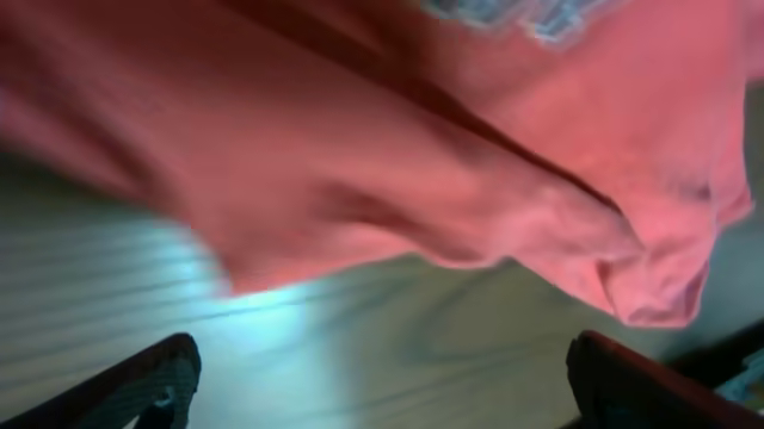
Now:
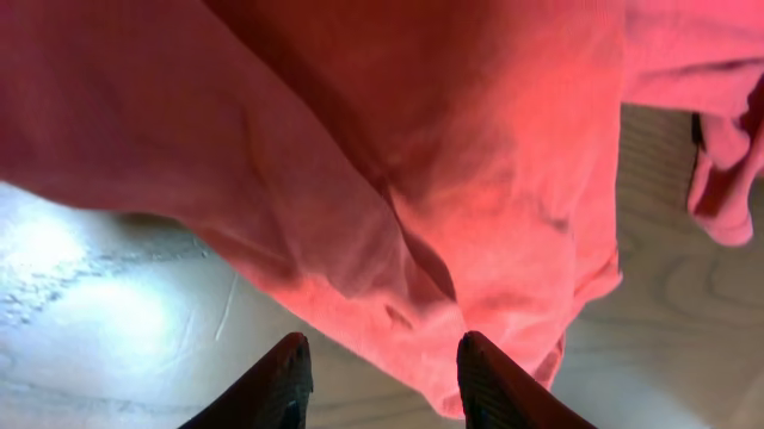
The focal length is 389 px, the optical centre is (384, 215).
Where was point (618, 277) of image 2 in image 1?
[752, 204]
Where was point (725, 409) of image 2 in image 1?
out of view
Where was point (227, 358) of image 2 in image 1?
[502, 324]
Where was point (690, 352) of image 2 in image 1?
out of view
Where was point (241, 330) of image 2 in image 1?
[508, 308]
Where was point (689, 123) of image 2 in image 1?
out of view
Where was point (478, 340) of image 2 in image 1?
on the gripper
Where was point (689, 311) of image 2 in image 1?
out of view
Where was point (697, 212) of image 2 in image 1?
out of view
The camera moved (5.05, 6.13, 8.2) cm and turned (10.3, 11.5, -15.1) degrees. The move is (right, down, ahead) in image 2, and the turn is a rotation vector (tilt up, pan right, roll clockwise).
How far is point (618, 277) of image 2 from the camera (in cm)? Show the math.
In image 1: (752, 204)
Lens distortion: small
Corrected for the turn = (752, 204) rotated by (-10.3, -11.5, 15.1) degrees = (618, 346)
Disparity in y = 346 - 277 = 69 px
Pixels from centre = 346 - 215 = 131 px
Depth = (focal length × move down - pixels from centre × move ahead) / disparity = (389 × 6.13 - 131 × 8.2) / 69 = (2384.57 - 1074.2) / 69 = 1310.37 / 69 = 19.0 cm
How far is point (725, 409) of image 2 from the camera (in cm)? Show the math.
In image 1: out of view, so can't triangulate
Estimated depth ≈ 54.9 cm
